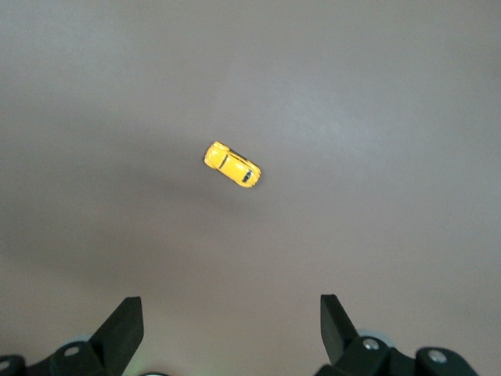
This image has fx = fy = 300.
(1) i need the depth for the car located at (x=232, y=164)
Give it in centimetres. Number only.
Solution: 53.2
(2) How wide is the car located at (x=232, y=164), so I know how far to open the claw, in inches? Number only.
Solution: 1.6
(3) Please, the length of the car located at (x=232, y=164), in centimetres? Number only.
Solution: 10.5
